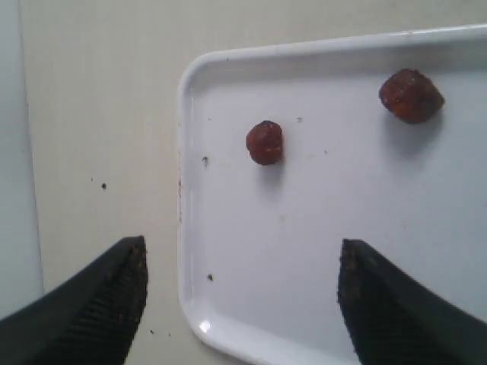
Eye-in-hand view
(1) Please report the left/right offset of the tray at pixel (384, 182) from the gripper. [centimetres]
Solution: Right: 7.2 cm
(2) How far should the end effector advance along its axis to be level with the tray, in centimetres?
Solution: 7.8 cm
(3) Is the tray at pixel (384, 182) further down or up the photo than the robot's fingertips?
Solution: Up
